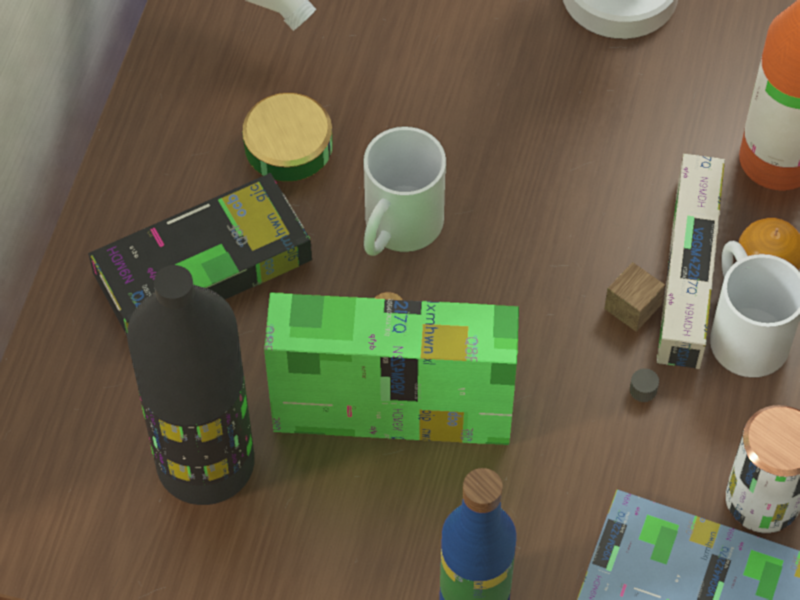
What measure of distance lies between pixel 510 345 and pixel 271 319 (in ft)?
0.662

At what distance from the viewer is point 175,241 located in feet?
6.572

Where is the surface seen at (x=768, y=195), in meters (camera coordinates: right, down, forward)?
(0.351, -0.100, 2.072)

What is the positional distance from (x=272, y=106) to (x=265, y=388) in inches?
11.36

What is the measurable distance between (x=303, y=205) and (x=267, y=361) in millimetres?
276

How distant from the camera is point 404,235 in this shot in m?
2.017

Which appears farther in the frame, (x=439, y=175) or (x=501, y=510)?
(x=439, y=175)

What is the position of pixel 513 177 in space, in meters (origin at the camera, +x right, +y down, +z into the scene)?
(0.109, -0.117, 2.083)

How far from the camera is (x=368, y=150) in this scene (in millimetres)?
1981

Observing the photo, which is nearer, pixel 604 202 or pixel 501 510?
pixel 501 510

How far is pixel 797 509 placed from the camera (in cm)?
187.4

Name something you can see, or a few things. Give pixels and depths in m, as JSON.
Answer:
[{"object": "bottle", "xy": [478, 543], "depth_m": 1.711}, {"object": "mug", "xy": [758, 300], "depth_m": 1.992}]

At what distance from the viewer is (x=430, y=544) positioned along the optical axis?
1891 millimetres

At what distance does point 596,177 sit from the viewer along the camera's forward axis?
6.834ft

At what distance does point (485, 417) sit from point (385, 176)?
28.2cm

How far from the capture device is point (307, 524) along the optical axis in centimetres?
190.1

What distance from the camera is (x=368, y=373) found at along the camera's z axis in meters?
1.839

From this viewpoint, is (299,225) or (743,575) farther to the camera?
(299,225)
